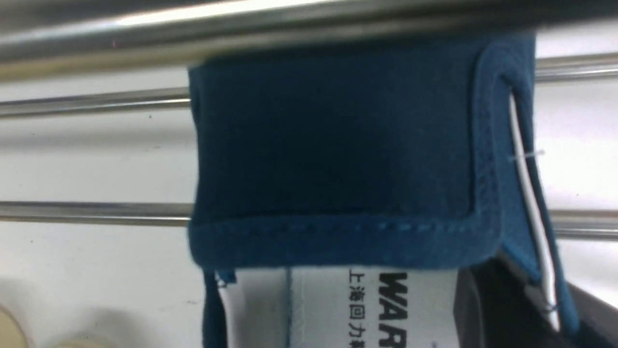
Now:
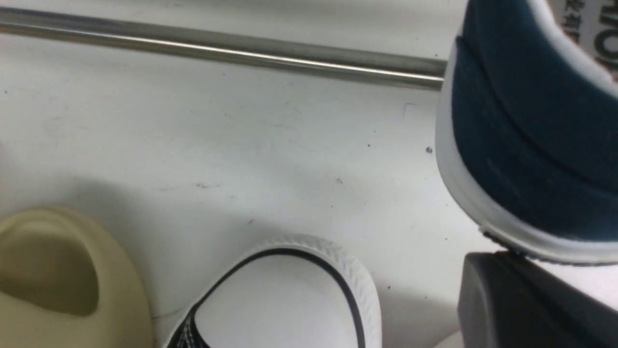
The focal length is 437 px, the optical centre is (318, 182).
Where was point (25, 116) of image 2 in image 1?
[47, 259]
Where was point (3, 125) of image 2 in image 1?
[32, 270]
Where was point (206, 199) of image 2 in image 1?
[197, 313]
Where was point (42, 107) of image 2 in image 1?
[59, 250]
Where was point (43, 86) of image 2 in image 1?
[58, 231]
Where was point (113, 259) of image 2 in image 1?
out of view
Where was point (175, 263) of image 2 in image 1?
out of view
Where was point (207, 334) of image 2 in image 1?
out of view
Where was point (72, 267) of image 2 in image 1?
out of view
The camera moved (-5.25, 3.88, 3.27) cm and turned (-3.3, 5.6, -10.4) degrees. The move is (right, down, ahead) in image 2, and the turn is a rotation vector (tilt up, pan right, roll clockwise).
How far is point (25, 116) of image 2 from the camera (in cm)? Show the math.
Same point in image 1: (47, 259)
Lens distortion: small
With the camera's turn undone = (47, 259) rotated by (3.3, -5.6, 10.4) degrees = (-22, 181)
Shift in y = 181 - 116 = 65 px
Pixels from centre = 181 - 182 = -1 px
Depth = (focal length × move down - pixels from centre × move ahead) / shift = (437 × 3.88 - (-1) × 3.27) / 65 = (1695.56 - (-3.27)) / 65 = 1698.83 / 65 = 26.1 cm
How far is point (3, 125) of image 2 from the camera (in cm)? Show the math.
Same point in image 1: (32, 270)
Lens distortion: small
With the camera's turn undone = (32, 270) rotated by (3.3, -5.6, 10.4) degrees = (-41, 189)
Shift in y = 189 - 125 = 64 px
Pixels from centre = 189 - 182 = 7 px
Depth = (focal length × move down - pixels from centre × move ahead) / shift = (437 × 3.88 - 7 × 3.27) / 64 = (1695.56 - 22.89) / 64 = 1672.67 / 64 = 26.1 cm
